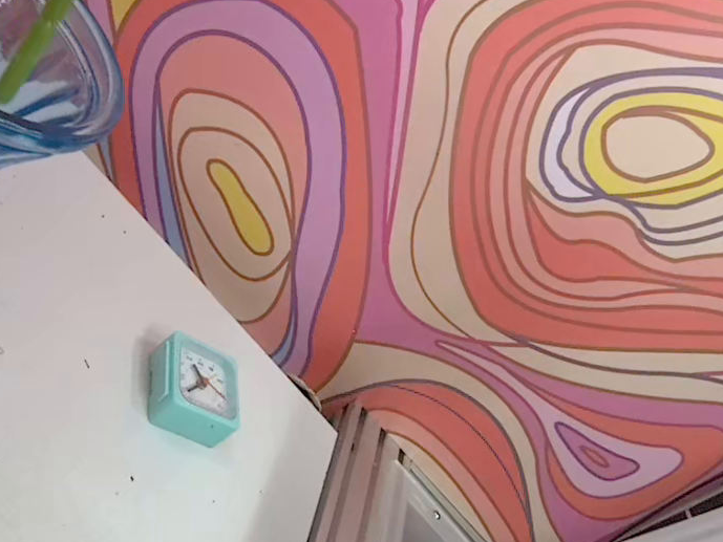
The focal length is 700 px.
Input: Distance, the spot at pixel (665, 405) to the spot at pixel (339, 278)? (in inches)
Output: about 12.6 inches
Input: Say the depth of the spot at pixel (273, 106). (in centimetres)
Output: about 60.9 centimetres
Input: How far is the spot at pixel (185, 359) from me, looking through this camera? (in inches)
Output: about 19.6 inches
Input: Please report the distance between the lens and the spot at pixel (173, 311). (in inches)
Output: about 22.0 inches
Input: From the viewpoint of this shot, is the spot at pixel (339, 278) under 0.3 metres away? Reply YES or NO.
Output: NO
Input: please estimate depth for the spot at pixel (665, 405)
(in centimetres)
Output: about 65.8 centimetres
